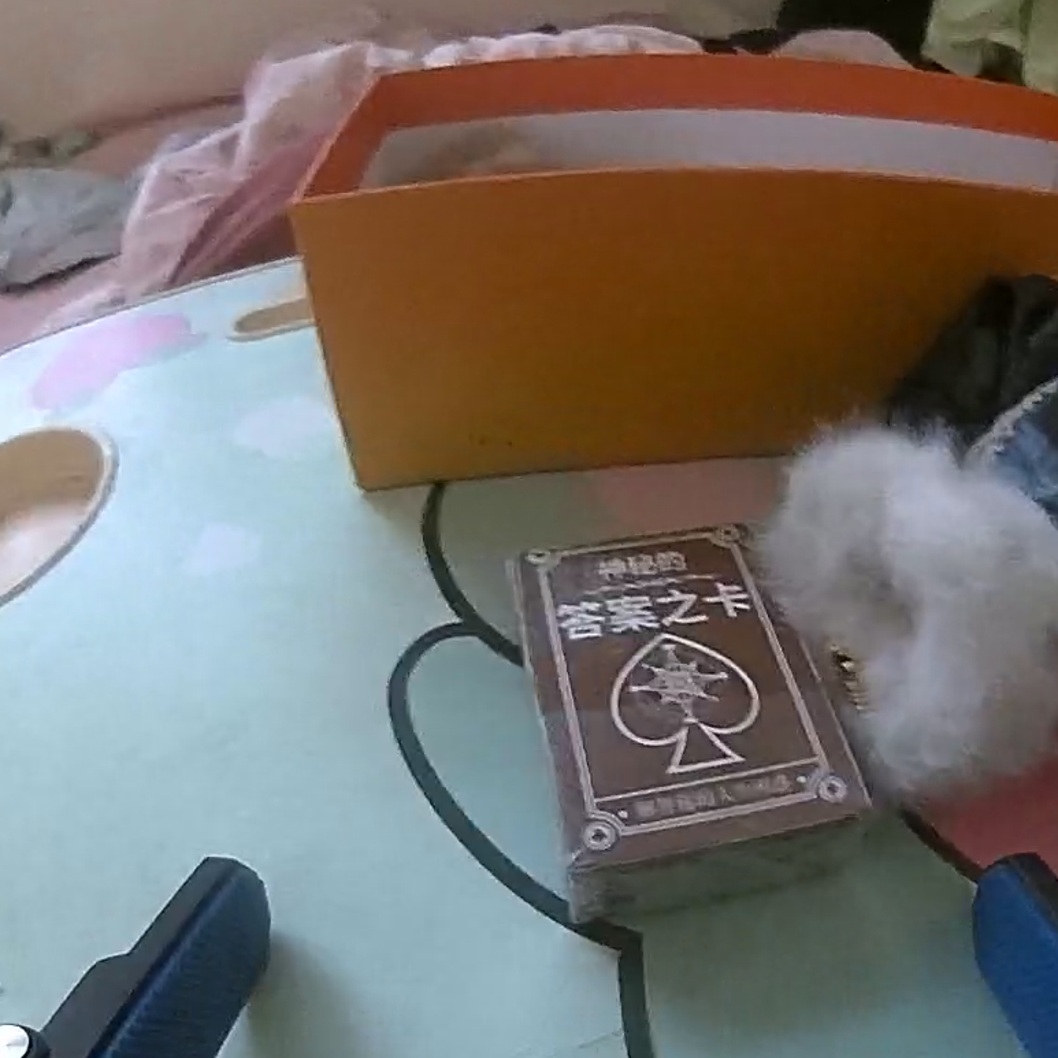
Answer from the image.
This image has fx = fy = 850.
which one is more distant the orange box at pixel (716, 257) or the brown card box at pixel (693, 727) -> The orange box
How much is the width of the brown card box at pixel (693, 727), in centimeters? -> About 3.7 cm
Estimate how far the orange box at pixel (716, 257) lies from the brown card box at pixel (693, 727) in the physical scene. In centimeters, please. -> About 8.7 cm
